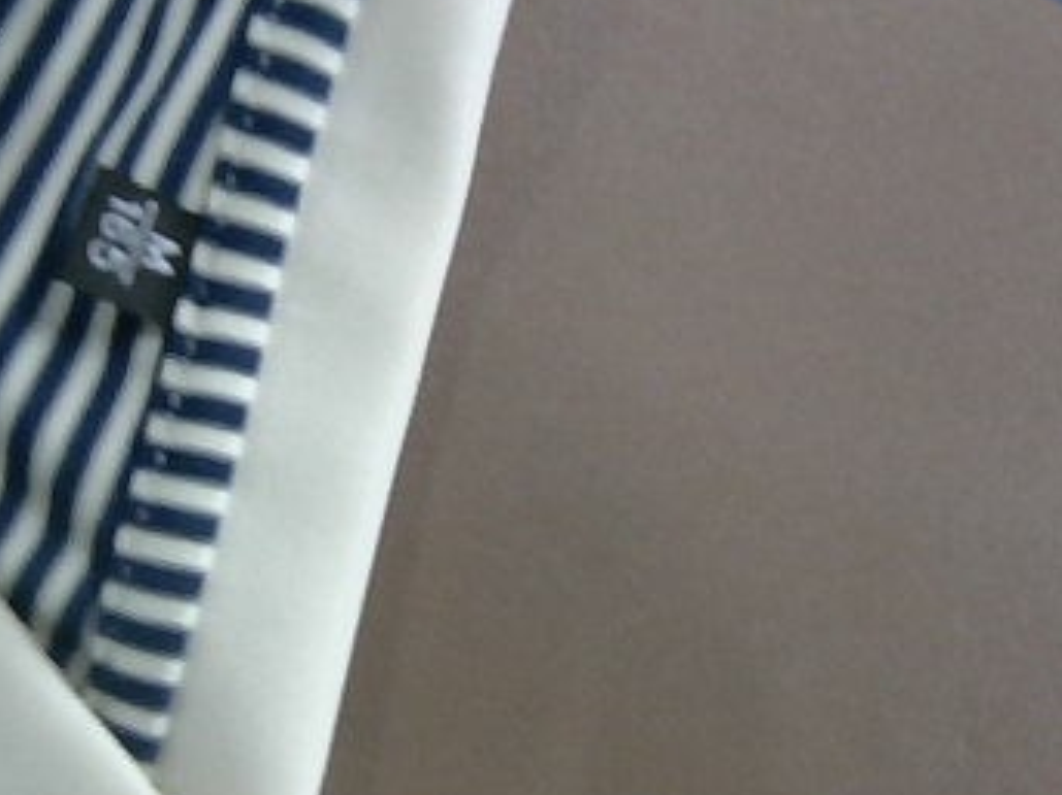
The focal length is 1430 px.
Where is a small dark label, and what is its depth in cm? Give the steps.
Pixel: (128, 249)
Edge pixels: (75, 220), (186, 268)
Apparent size = √((186 - 75)² + (268 - 220)²) = 121 px
Physical size ≈ 1.3 cm
Distance = focal length × physical size / apparent size = 1430 × 1.3 / 121 = 15.4 cm
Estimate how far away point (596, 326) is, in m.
0.19
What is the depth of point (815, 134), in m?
0.20
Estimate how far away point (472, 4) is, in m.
0.17
